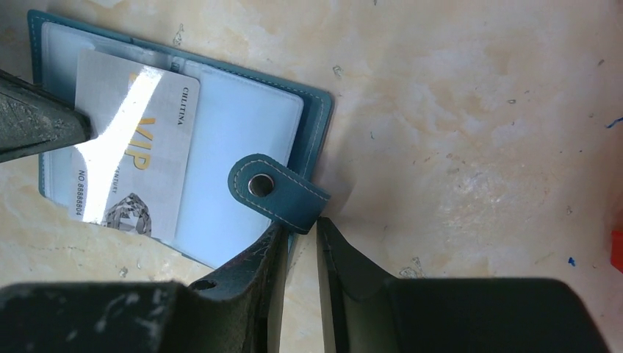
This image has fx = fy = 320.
**What is the Euclidean distance between point (438, 120) and the silver VIP credit card @ (133, 147)? Tell me briefly.**
roughly 141 mm

**Now find how far point (473, 189) is from point (171, 142). Tell me briefly.**
137 mm or so.

**Tell me how much more distant the silver VIP credit card @ (133, 147) is than point (473, 189). Tell me briefly.**
Approximately 24 mm.

**How much distance separates the camera from point (228, 56)? Tell me briefly.**
145 mm.

**Say how far point (228, 56) is from point (557, 208). Tell me briefly.**
My estimate is 153 mm.

**How far is it from point (594, 48) over to point (167, 165)? Tell me briefly.**
Just about 178 mm.

